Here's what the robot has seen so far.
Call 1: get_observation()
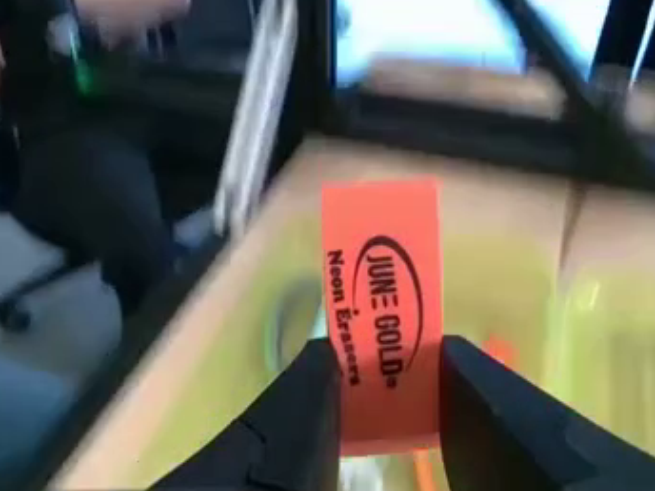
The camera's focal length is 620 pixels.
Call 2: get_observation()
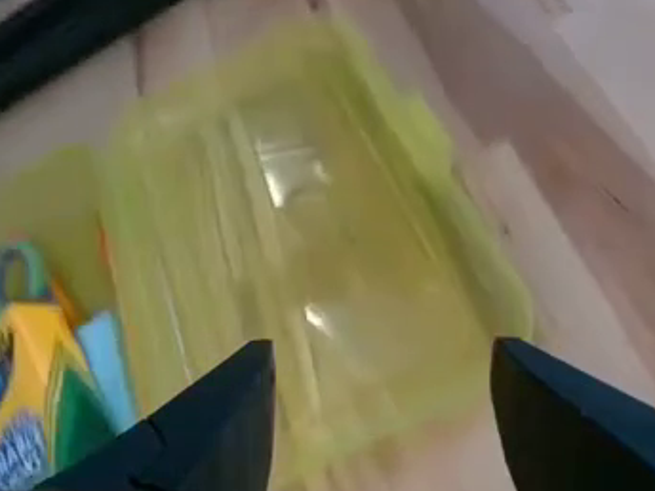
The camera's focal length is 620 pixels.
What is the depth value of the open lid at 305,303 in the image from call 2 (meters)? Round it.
approx. 0.27 m
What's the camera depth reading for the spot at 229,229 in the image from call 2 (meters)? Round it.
approx. 0.31 m
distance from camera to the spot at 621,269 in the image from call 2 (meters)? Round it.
approx. 0.23 m
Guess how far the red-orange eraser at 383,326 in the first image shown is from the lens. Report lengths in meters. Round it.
approx. 0.10 m
